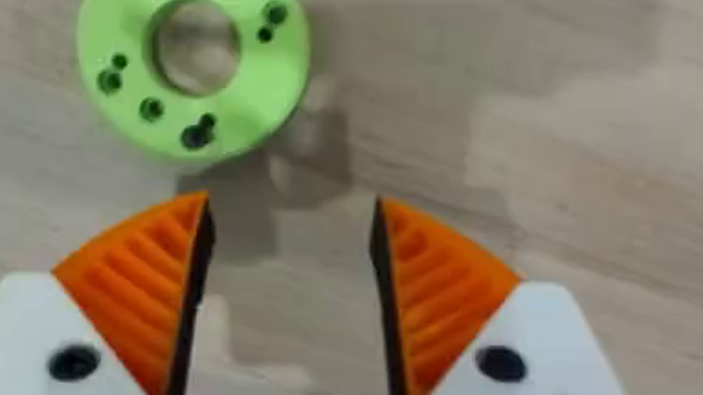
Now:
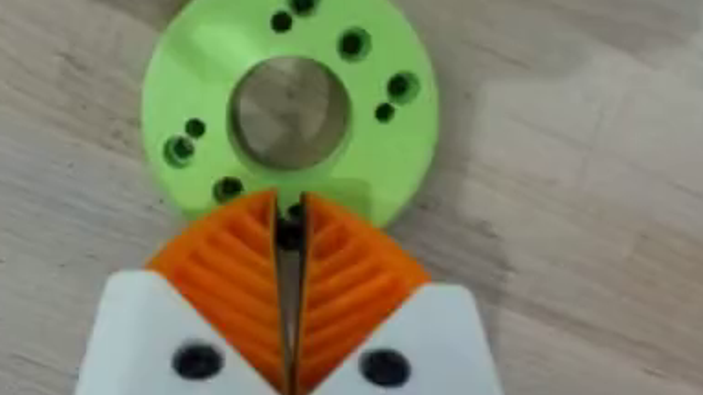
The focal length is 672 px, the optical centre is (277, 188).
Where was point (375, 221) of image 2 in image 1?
[263, 126]
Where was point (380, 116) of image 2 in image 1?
[262, 38]
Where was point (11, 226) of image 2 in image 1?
out of view
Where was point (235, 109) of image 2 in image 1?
[151, 46]
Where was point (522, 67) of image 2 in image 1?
[373, 1]
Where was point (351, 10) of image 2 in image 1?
out of view
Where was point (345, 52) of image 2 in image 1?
out of view
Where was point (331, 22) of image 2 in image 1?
out of view
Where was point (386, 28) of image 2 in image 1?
out of view
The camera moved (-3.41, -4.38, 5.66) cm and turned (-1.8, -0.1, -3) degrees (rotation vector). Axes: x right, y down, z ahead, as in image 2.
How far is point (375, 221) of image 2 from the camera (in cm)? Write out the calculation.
In image 1: (263, 126)
Lens distortion: small
With the camera's turn undone = (263, 126) rotated by (1.8, 0.1, 3) degrees = (268, 104)
Parallax in y = 104 - 221 = -117 px
Pixels from centre = 104 - 188 = -84 px
Depth = (focal length * move down - pixels from centre * move ahead) / parallax = (672 * (-4.38) - (-84) * 5.66) / (-117) = (-2943.36 - (-475.44)) / (-117) = -2467.92 / (-117) = 21.1 cm
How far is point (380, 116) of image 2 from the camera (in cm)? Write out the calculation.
In image 1: (262, 38)
Lens distortion: small
With the camera's turn undone = (262, 38) rotated by (1.8, 0.1, 3) degrees = (272, 15)
Parallax in x = 272 - 380 = -108 px
Pixels from centre = 272 - 277 = -5 px
Depth = (focal length * move right - pixels from centre * move ahead) / parallax = (672 * (-3.41) - (-5) * 5.66) / (-108) = (-2291.52 - (-28.3)) / (-108) = -2263.22 / (-108) = 21.0 cm
